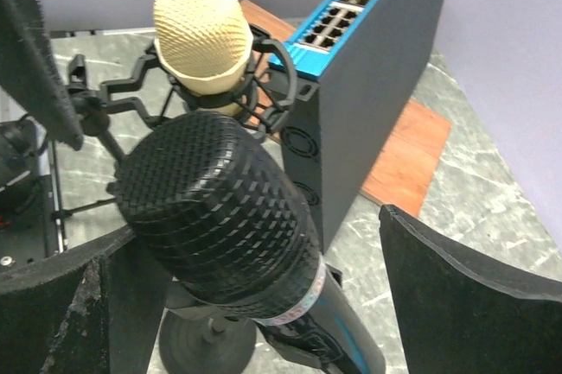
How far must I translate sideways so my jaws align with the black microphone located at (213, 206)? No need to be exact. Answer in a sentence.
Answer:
Compared with the fingertips, the black microphone sits off to the side by 1 centimeter to the left.
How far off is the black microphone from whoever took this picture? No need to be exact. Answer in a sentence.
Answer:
The distance from the camera to the black microphone is 8 centimeters.
